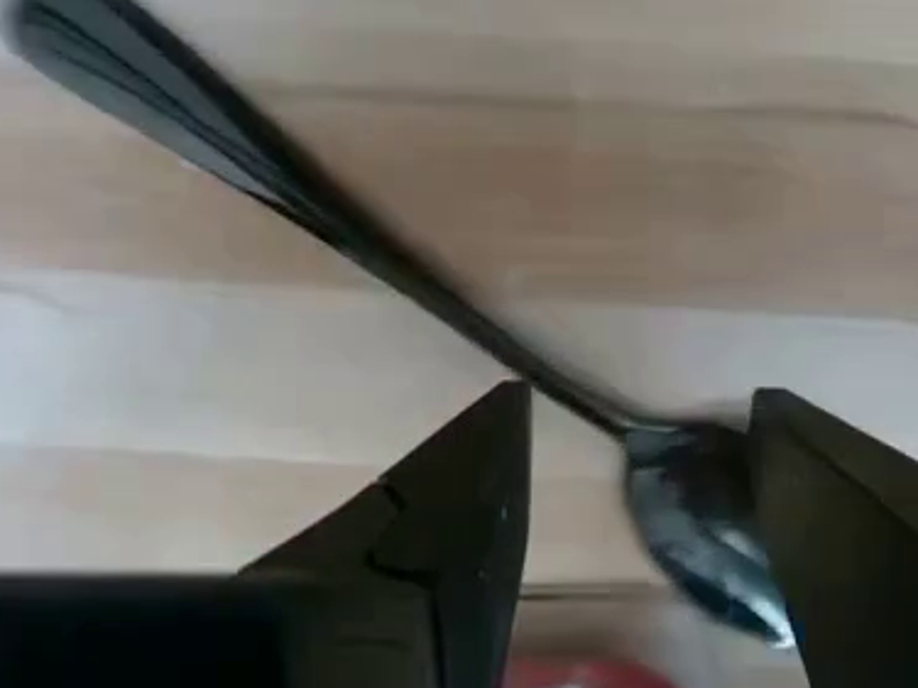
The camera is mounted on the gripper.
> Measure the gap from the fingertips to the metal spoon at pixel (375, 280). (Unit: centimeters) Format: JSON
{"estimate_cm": 5.3}
